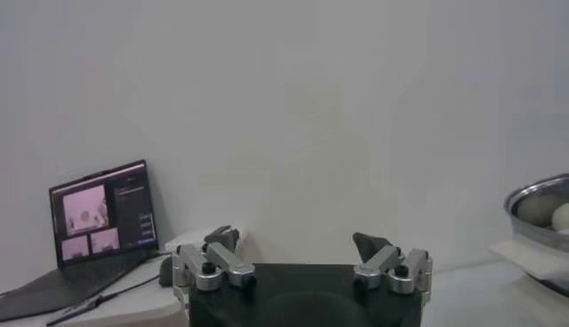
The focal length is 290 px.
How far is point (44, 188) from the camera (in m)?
0.923
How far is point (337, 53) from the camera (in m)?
0.692
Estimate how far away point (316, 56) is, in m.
0.703
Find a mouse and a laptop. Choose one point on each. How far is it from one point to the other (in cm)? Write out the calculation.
Mouse: at (164, 281), depth ≈ 52.6 cm
Laptop: at (101, 203), depth ≈ 85.0 cm
Difference in the image plane ≈ 33.4 cm
Depth difference = 85.0 - 52.6 = 32.4 cm
Distance = √(difference in the image plane² + depth difference²) = √(33.4² + 32.4²) = 46.5 cm
